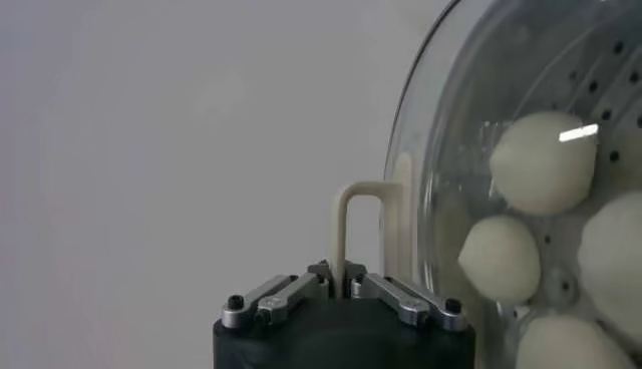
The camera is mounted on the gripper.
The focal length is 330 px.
Is the lid at pixel [502, 151] nearer than 51 centimetres to the camera or not? Return a boolean. -> true
What's farther from the viewpoint: the buns at pixel [542, 161] or point [404, 319]? Tell me briefly. -> That's the buns at pixel [542, 161].
23 centimetres — is point [184, 102] closer than that to the camera? Return a boolean. -> false
